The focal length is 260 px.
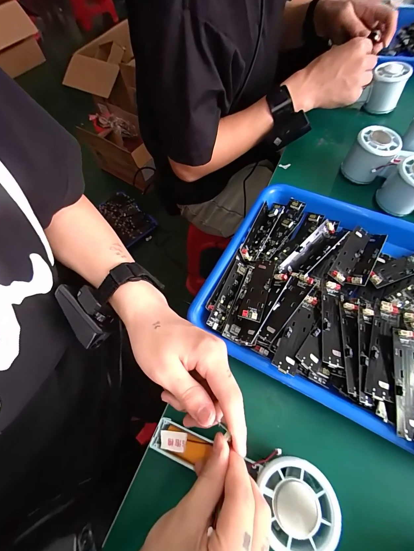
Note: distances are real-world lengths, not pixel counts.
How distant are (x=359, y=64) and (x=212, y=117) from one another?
238 mm

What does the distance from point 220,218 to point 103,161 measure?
111.5 centimetres

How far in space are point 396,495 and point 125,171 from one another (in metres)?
1.506

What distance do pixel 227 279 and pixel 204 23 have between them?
306mm

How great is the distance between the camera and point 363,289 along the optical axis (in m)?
0.307

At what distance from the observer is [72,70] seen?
4.945 ft

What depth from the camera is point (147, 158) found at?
1225 millimetres

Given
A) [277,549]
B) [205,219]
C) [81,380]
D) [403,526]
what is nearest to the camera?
[277,549]

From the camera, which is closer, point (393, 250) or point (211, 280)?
point (211, 280)

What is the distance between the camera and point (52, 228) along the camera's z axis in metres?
0.292

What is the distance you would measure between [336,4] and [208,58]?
315 millimetres

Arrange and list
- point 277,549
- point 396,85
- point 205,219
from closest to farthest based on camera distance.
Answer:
point 277,549 < point 396,85 < point 205,219

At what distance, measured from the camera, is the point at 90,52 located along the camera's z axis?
59.54 inches

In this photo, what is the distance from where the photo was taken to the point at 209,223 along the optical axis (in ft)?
2.187

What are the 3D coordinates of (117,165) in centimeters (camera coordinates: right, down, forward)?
(-48.1, -59.1, 139.6)

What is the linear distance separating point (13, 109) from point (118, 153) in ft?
3.929

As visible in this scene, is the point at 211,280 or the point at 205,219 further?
the point at 205,219

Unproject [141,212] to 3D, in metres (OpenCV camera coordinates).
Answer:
(-0.338, -0.329, 1.352)

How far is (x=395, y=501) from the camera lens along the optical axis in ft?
0.728

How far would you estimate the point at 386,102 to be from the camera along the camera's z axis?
45.7 cm

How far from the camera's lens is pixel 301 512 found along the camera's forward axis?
18.1 centimetres

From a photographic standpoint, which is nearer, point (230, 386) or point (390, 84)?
point (230, 386)

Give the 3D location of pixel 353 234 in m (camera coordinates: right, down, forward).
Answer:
(0.192, -0.054, 0.339)
